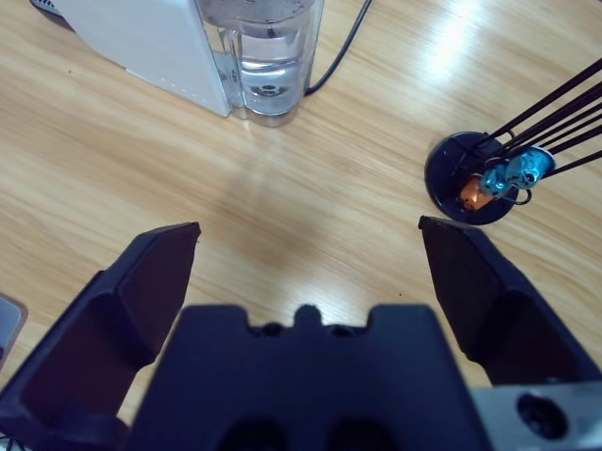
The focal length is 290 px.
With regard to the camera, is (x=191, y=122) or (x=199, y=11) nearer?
(x=199, y=11)

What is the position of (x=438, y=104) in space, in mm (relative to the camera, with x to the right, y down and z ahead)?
(165, -145, 354)

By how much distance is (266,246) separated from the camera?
31.3 cm

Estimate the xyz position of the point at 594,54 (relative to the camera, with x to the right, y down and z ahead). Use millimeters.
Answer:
(402, -236, 381)

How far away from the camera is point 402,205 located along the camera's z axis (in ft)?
1.08

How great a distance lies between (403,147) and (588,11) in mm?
368

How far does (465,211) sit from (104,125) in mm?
403

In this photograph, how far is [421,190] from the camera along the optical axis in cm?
33.5

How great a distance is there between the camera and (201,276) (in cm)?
30.4

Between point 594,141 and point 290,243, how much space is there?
1.337ft

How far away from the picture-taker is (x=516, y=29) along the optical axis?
0.38 meters

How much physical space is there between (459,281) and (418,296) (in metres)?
0.24

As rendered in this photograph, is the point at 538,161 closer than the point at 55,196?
Yes

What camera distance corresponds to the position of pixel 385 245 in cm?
32.1

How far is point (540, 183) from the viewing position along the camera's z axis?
0.34 meters

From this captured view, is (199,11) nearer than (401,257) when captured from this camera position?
Yes

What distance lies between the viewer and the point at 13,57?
1.090 feet

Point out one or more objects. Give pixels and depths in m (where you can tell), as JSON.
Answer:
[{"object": "water tank", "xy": [264, 53]}, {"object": "stand", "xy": [476, 178], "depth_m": 0.291}]
